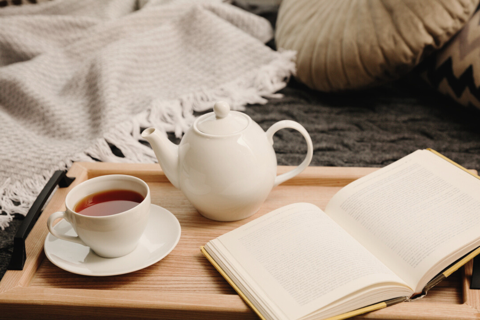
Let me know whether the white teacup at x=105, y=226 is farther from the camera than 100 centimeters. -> no
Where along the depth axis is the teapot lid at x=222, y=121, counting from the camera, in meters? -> The teapot lid at x=222, y=121 sits about 0.76 meters away.
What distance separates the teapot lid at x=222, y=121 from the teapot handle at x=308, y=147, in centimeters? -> Estimated: 13 centimeters.
